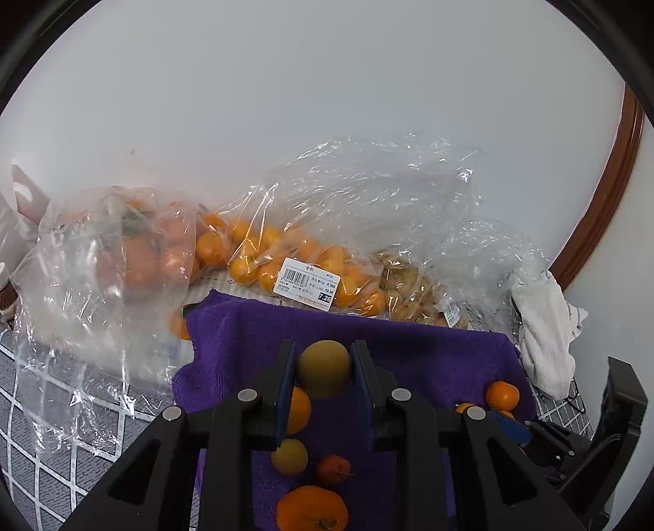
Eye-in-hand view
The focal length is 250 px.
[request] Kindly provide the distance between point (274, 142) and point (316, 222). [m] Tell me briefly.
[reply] The estimated distance from point (316, 222) to point (274, 142) is 0.101 meters.
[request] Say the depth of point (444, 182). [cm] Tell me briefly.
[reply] Point (444, 182) has a depth from the camera of 27.7 centimeters.
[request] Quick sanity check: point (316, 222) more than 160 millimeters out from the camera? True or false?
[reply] true
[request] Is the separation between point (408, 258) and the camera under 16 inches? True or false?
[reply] true
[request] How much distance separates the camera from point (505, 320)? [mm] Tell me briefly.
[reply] Point (505, 320) is at a depth of 336 millimeters.
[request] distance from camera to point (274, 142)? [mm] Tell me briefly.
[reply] Along the camera's viewing axis, point (274, 142) is 236 millimeters out.
